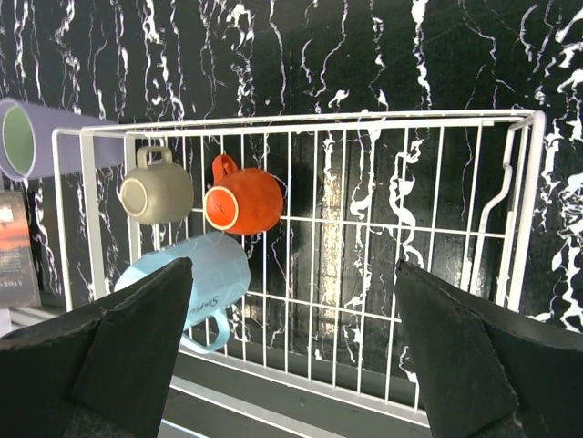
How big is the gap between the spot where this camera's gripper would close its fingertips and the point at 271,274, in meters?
0.27

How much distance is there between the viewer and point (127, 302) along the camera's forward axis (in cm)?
9.8

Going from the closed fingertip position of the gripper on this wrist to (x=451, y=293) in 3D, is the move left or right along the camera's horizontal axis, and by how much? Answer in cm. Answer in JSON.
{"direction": "right", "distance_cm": 4.8}

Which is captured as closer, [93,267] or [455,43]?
[455,43]

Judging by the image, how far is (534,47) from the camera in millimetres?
276

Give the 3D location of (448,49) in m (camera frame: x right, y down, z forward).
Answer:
(0.131, -0.148, 0.302)

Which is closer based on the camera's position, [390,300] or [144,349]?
[144,349]

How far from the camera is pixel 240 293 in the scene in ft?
1.21

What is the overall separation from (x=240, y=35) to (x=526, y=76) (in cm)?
28.1

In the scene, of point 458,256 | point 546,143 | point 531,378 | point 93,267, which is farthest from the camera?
point 93,267

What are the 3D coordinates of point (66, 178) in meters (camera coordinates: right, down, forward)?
(-0.363, -0.071, 0.560)

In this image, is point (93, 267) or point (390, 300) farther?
point (93, 267)

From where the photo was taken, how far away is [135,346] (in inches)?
3.85

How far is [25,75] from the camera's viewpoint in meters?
0.56

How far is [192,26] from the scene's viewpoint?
411mm

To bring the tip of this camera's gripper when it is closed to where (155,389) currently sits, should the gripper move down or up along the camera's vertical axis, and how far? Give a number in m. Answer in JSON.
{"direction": "down", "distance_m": 0.033}

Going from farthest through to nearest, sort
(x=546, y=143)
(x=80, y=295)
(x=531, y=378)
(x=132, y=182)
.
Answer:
(x=80, y=295)
(x=132, y=182)
(x=546, y=143)
(x=531, y=378)

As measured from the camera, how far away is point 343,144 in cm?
35.5

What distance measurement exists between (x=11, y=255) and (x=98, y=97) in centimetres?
34.6

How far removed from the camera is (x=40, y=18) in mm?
525

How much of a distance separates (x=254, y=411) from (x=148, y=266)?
0.17m

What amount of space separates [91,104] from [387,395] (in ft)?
1.78

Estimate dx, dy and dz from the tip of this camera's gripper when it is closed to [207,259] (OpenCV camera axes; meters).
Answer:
(-0.079, 0.014, 0.179)

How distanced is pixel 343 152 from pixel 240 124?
0.417 feet

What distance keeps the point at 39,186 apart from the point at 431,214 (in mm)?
619

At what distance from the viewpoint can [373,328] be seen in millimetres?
374

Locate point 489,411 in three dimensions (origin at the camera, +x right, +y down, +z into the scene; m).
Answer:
(0.042, 0.041, 0.077)
